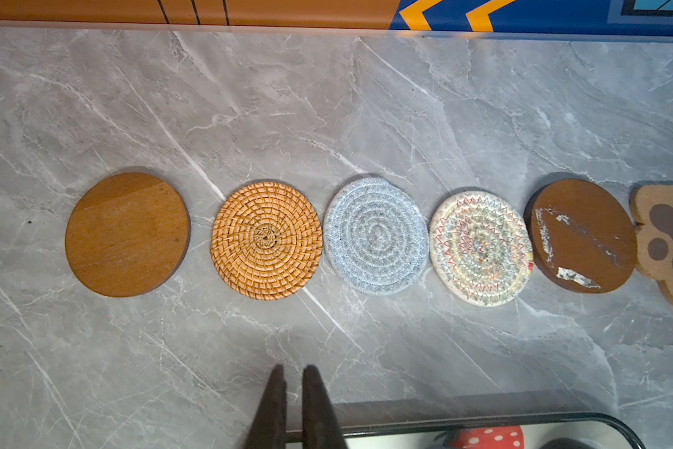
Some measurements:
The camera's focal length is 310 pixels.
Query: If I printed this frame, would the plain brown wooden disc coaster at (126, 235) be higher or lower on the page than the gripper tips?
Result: The plain brown wooden disc coaster at (126, 235) is higher in the frame.
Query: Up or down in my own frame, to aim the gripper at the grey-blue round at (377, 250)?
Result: To aim directly at the grey-blue round at (377, 250), the end effector must shift, in its own frame, down.
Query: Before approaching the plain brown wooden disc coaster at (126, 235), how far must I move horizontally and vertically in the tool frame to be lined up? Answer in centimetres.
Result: It's 15.3 centimetres to the left and 5.8 centimetres down in the gripper's frame.
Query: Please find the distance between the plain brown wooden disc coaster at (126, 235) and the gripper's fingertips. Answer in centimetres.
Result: Looks like 24.5 centimetres.
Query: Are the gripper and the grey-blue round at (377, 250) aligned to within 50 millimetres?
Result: no
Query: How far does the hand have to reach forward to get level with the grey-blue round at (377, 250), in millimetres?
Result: 185 millimetres or so.
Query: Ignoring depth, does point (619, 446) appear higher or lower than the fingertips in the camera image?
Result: In the camera image, point (619, 446) appears lower than the fingertips.
